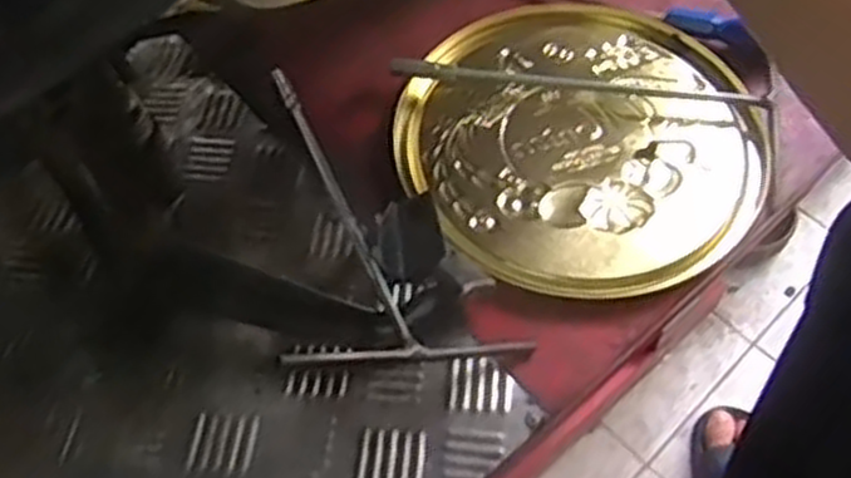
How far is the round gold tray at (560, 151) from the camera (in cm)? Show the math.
Endpoints: (392, 151), (771, 151)
True size ≈ 27.1 cm
Size in the image = 771 − 392 = 379 px
Focal length ≈ 930 px
Distance from the camera = focal length × true size / size in the image = 930 × 27.1 / 379 = 66.5 cm
